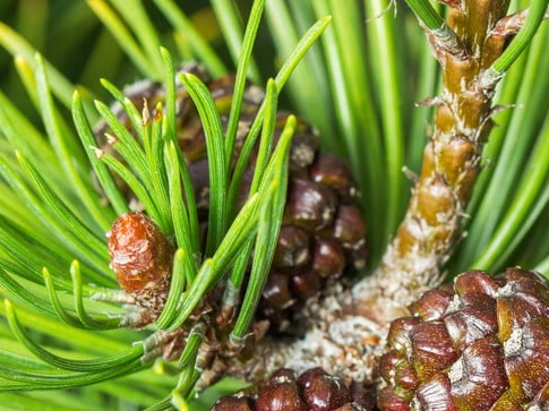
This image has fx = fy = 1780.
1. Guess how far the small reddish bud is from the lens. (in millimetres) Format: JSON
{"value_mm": 193}
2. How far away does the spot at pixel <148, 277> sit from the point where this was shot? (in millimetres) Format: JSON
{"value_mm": 195}
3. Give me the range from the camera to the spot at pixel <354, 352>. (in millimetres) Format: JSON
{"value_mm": 219}
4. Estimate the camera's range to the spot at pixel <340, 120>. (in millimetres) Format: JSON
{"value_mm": 230}
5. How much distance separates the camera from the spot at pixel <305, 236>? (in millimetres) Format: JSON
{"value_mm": 213}
